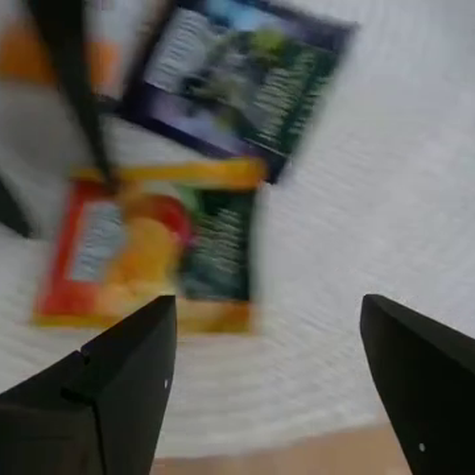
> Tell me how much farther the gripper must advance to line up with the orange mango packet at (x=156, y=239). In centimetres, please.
Looks like 5.4 cm.
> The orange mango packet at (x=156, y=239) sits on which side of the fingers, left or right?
My answer: left.
